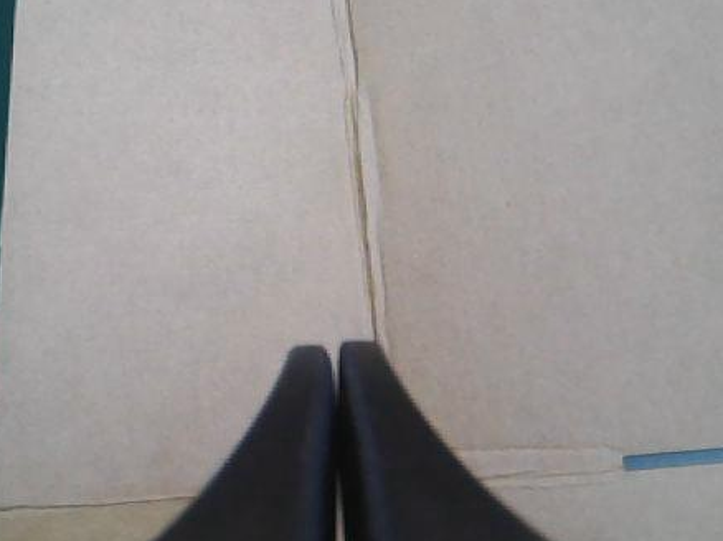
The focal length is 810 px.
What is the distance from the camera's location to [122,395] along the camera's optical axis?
0.25 meters

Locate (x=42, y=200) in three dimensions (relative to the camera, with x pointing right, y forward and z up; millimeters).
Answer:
(-107, 270, 24)

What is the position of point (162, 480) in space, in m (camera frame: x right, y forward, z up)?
(-0.056, 0.236, -0.059)

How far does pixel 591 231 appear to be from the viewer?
23.4 centimetres

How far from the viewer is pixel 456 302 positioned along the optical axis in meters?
0.24

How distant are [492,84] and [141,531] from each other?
0.544 ft

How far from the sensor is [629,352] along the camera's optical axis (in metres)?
0.22

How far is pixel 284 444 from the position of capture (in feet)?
0.29

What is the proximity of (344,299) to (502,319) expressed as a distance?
0.05 meters

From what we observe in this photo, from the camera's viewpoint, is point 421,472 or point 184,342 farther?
point 184,342

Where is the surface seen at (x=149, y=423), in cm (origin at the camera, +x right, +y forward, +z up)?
(-6.2, 24.2, -4.4)

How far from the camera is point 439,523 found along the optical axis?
7.5cm

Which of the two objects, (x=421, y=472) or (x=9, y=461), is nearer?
(x=421, y=472)

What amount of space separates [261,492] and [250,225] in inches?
7.01

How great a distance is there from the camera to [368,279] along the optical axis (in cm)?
24.2

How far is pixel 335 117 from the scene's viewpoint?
25.8 cm

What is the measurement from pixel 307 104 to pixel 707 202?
121 mm

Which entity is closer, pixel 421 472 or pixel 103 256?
pixel 421 472

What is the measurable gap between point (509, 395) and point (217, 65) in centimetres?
14.3

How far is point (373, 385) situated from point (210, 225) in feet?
0.54

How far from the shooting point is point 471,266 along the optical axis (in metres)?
0.24
